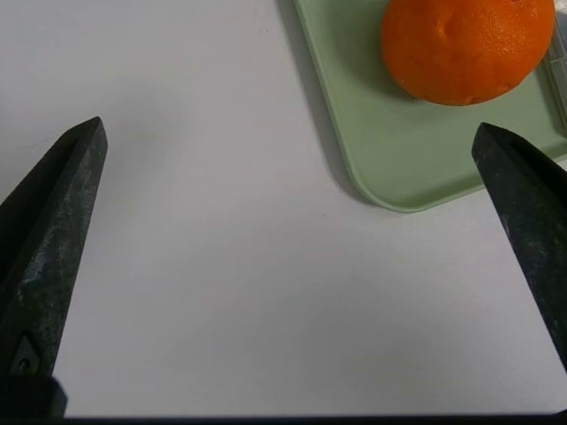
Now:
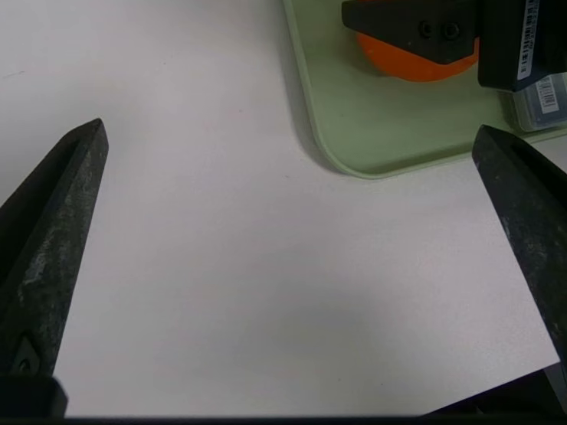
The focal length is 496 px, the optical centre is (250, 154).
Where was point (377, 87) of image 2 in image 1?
[410, 110]
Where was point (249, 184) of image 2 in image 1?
[281, 226]
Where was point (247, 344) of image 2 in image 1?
[292, 388]
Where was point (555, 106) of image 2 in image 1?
out of view
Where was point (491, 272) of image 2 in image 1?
hidden
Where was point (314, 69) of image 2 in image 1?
[341, 99]
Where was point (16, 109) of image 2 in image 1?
hidden
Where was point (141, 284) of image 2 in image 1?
[180, 337]
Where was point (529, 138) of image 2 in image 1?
out of view
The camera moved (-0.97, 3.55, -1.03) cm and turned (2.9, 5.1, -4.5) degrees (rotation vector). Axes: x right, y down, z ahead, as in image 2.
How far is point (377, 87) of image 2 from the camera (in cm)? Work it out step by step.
In image 1: (410, 110)
Lens distortion: small
With the camera's turn undone = (410, 110) rotated by (-2.9, -5.1, 4.5) degrees = (364, 147)
Shift in y = 147 - 87 = 60 px
Pixels from centre = 147 - 154 = -7 px
Depth = (focal length * move down - pixels from centre * move ahead) / shift = (496 * 3.55 - (-7) * (-1.03)) / 60 = (1760.8 - 7.21) / 60 = 1753.59 / 60 = 29.2 cm
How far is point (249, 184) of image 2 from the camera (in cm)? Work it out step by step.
In image 1: (281, 226)
Lens distortion: small
With the camera's turn undone = (281, 226) rotated by (-2.9, -5.1, 4.5) degrees = (230, 252)
Shift in y = 252 - 184 = 68 px
Pixels from centre = 252 - 154 = 98 px
Depth = (focal length * move down - pixels from centre * move ahead) / shift = (496 * 3.55 - 98 * (-1.03)) / 68 = (1760.8 - (-100.94)) / 68 = 1861.74 / 68 = 27.4 cm
